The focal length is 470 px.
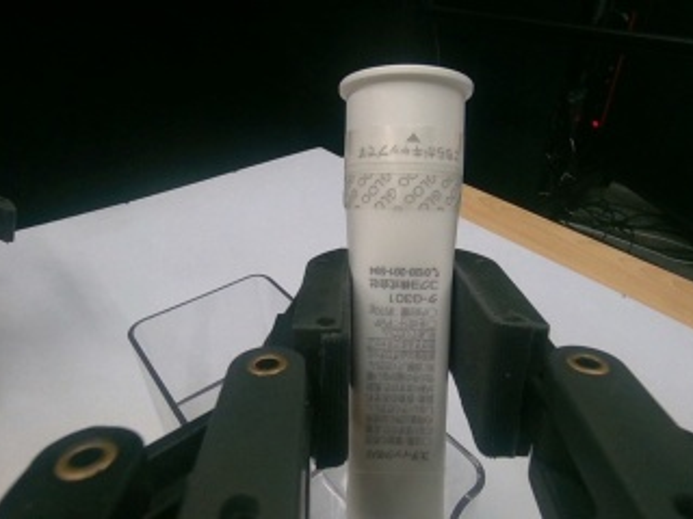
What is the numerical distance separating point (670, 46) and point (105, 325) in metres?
1.111

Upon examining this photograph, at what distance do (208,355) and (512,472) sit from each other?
16.6cm

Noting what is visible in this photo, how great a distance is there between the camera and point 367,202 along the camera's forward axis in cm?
7.9

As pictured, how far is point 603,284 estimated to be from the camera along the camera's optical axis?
15.76 inches

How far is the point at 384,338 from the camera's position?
0.079 m

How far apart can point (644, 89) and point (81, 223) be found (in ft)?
6.287

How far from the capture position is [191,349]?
0.199 metres

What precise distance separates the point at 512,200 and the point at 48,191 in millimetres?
1554

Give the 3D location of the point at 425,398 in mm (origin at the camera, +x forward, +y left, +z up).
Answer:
(80, -13, -24)

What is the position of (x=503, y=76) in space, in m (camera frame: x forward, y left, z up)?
(1.591, -0.532, 0.620)

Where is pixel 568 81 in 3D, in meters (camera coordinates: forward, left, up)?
(1.602, -0.758, 0.611)

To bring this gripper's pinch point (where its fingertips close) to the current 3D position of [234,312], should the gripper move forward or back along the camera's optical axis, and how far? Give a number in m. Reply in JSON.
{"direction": "forward", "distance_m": 0.094}

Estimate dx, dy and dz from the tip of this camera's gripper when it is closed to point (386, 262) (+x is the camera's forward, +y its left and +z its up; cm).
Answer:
(-3.4, 0.2, 0.8)

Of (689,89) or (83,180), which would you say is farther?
(689,89)

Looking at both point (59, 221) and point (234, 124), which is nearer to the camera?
point (59, 221)

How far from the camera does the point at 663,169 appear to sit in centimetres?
168.0

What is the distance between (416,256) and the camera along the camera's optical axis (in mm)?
78

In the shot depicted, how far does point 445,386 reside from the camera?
81 millimetres

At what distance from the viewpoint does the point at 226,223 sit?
45.2 cm

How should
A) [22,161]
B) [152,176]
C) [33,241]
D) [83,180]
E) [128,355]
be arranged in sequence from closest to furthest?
[128,355] → [33,241] → [22,161] → [83,180] → [152,176]

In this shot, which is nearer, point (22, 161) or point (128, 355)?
point (128, 355)

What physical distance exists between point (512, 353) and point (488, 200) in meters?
0.491

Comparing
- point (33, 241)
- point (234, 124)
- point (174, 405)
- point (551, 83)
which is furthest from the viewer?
point (551, 83)

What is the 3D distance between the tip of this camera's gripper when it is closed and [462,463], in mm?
62

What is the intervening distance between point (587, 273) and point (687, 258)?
63.99 inches

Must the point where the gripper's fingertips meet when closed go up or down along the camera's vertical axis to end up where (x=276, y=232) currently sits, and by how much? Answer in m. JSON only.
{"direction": "up", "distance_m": 0.034}

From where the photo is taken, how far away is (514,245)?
1.378 ft
